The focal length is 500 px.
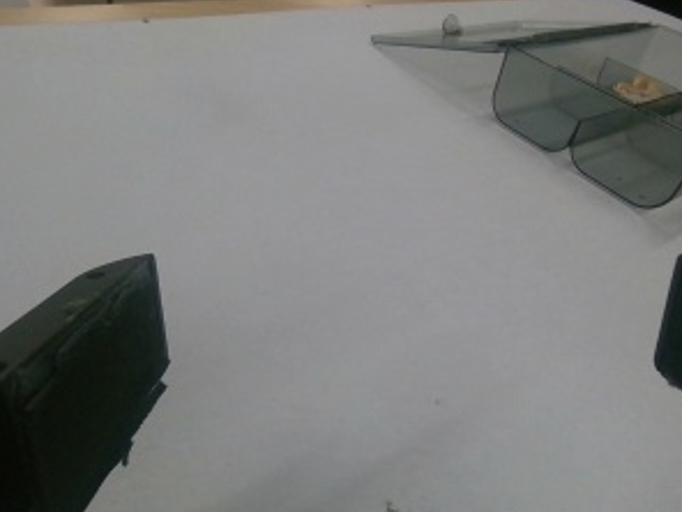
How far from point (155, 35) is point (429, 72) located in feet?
0.633

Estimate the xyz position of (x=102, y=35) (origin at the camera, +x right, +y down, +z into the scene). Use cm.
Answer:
(-15.8, -14.6, 33.8)

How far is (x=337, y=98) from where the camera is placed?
0.310 metres

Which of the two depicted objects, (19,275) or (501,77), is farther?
(501,77)

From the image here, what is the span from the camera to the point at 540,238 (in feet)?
0.746

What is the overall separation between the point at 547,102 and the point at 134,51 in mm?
256

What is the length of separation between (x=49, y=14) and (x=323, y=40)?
21.5 cm

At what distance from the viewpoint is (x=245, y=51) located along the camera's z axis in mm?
345

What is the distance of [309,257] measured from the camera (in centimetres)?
19.9

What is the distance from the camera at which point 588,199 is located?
258 mm

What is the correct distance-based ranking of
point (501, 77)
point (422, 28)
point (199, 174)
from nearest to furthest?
point (199, 174) < point (501, 77) < point (422, 28)

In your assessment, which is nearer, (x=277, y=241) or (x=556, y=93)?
(x=277, y=241)

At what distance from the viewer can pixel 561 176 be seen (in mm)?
272

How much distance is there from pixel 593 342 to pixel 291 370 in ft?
0.368

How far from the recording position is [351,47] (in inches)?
14.90

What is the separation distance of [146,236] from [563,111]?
0.224m

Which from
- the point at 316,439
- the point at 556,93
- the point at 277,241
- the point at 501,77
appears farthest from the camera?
the point at 501,77

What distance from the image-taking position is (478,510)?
0.432 feet

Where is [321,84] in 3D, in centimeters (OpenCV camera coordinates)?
(-1.2, -11.0, 32.2)

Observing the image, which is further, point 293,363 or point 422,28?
point 422,28

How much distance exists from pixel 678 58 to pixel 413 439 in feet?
1.256

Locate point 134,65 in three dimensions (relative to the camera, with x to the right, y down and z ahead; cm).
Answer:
(-12.6, -11.6, 31.0)

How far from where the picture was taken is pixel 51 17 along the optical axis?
0.393 meters
